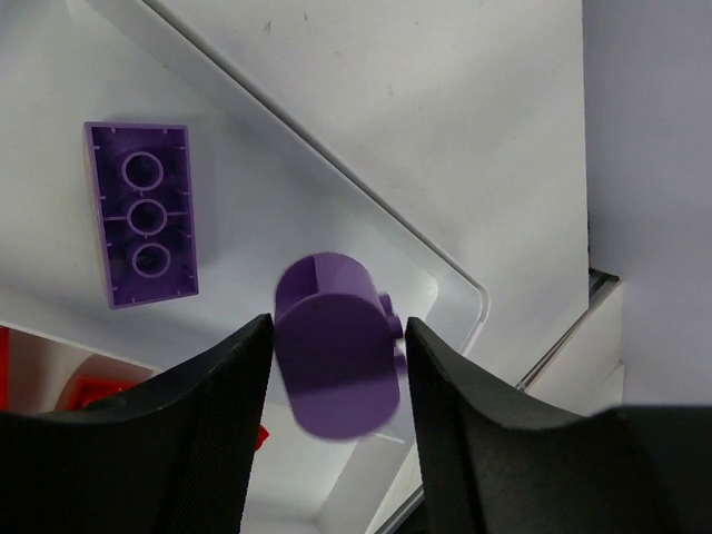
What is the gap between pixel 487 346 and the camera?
34.9 centimetres

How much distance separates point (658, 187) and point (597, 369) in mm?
219

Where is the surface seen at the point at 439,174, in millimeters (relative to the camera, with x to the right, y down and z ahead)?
(51, -57, 261)

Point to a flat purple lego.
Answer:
[142,210]

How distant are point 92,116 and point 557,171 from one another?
0.316 meters

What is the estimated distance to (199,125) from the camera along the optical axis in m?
0.169

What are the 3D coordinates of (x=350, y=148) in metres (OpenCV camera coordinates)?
(-0.002, -0.061, 0.219)

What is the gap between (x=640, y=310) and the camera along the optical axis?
49.3 centimetres

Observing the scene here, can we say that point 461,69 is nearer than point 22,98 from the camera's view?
No

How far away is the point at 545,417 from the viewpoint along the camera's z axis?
0.214 feet

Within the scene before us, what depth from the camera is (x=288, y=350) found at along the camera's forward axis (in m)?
0.138

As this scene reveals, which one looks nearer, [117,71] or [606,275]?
[117,71]

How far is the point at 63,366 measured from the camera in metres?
0.161

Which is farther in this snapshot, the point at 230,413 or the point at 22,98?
the point at 22,98

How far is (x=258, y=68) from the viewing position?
18.1 centimetres

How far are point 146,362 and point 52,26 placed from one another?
0.120 m

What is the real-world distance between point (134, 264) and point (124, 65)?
0.069 m

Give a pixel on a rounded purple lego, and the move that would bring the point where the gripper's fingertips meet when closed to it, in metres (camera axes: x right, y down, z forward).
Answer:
(333, 356), offset (-0.001, 0.010, -0.012)

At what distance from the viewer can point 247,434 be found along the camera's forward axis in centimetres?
12.5
